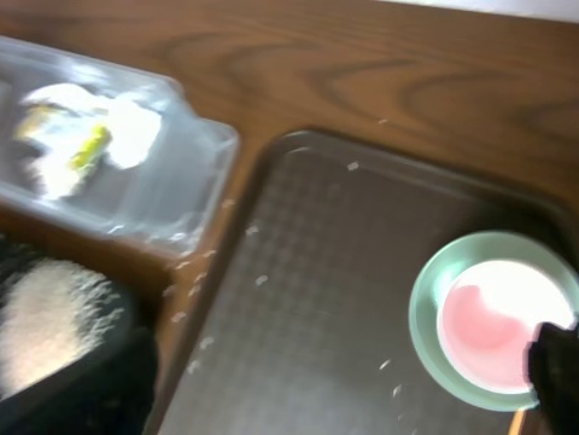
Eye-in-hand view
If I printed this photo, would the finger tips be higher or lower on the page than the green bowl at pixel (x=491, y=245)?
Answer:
lower
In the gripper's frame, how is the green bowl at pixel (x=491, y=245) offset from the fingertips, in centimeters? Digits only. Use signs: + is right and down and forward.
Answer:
+11.2, +6.7, +17.9
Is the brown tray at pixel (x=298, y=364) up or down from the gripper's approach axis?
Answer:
down
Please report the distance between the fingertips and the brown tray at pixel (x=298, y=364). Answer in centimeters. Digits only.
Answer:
26.2
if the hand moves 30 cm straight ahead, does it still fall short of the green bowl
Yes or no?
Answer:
no
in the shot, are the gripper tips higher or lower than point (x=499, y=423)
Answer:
higher
